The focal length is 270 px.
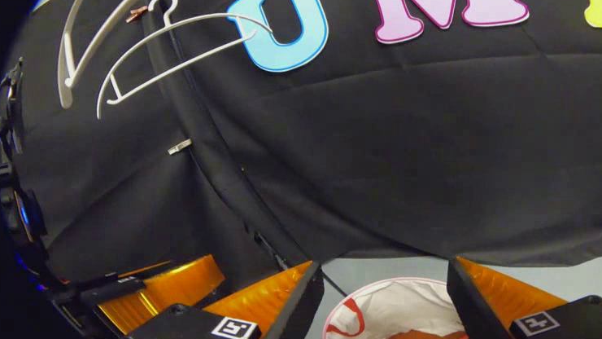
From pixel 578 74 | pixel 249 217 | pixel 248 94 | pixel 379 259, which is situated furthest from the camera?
pixel 249 217

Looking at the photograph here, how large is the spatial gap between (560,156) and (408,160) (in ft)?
1.223

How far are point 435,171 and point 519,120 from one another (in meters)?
0.245

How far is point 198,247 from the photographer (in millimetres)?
1191

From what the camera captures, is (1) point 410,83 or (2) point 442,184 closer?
(1) point 410,83

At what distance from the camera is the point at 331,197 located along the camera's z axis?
0.817 metres

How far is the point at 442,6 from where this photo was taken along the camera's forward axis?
0.351m

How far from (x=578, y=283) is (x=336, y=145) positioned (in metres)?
0.807

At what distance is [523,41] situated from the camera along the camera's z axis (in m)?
0.290

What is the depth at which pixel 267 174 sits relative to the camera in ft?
3.135

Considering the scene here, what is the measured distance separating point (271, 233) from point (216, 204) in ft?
0.958

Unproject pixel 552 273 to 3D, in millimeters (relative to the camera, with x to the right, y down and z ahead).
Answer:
(622, 351, 387)

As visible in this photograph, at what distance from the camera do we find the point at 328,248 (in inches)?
40.74

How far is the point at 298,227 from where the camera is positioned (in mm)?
1050

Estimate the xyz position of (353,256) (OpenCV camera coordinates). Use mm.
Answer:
(189, 396, 974)

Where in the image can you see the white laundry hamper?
(378,305)

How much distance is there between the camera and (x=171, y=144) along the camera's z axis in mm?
924
